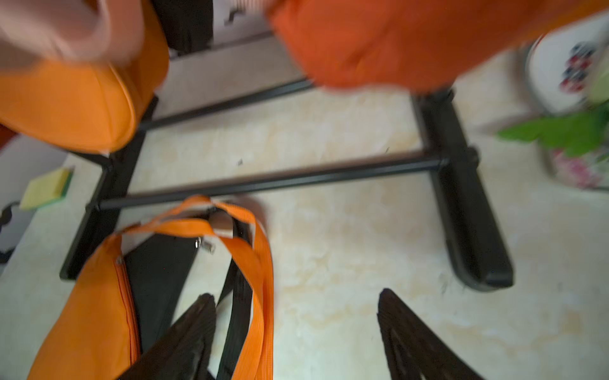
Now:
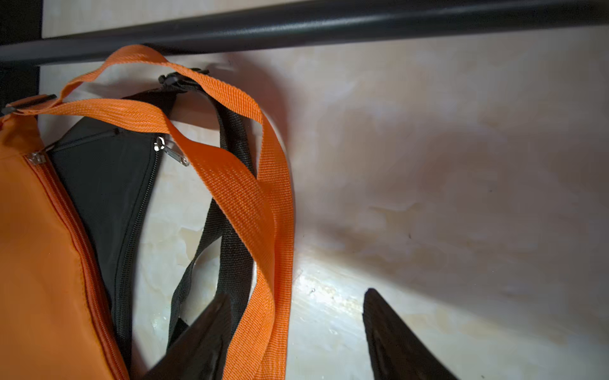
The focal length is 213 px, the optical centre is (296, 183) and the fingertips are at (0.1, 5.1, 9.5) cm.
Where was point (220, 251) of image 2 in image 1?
[232, 299]
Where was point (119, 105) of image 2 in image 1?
[183, 223]
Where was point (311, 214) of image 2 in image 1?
[281, 267]
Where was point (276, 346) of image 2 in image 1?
[266, 352]
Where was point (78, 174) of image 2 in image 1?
[141, 269]
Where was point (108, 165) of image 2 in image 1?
[163, 260]
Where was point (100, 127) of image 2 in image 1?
[163, 237]
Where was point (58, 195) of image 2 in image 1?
[125, 285]
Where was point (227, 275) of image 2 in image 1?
[236, 314]
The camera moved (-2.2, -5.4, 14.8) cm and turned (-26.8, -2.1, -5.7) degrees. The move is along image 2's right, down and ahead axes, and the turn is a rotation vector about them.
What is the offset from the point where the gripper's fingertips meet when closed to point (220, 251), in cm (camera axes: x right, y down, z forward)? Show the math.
Match in image 1: (232, 299)
Lens distortion: small, but non-square pixels can throw off triangulation
Estimated depth ~ 15.5 cm
Right of the camera ~ -5.5 cm
Down from the camera ~ 4.6 cm
From the fingertips = (right, down, depth) - fingertips = (-5.5, 4.6, 15.5) - (0.1, 5.1, 9.5) = (-5.6, -0.5, 6.0) cm
Would closing now pinch that exact spot? no
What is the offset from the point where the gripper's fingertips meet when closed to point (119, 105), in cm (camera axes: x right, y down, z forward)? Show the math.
Match in image 1: (183, 223)
Lens distortion: small
Corrected for the turn = (183, 223) rotated by (26.8, 2.1, 5.7) degrees = (191, 110)
Disparity in x = 191 - 119 = 72 px
Pixels from centre = 191 - 296 = -105 px
Depth = (focal length * move right - pixels from centre * move ahead) / disparity = (213 * (-2.2) - (-105) * 14.8) / 72 = (-468.6 - (-1554)) / 72 = 1085.4 / 72 = 15.1 cm
Right of the camera ~ -12.6 cm
Down from the camera ~ -5.1 cm
From the fingertips = (right, down, depth) - fingertips = (-12.6, -5.1, 15.1) - (0.1, 5.1, 9.5) = (-12.7, -10.2, 5.6) cm
Would closing now pinch that exact spot? no
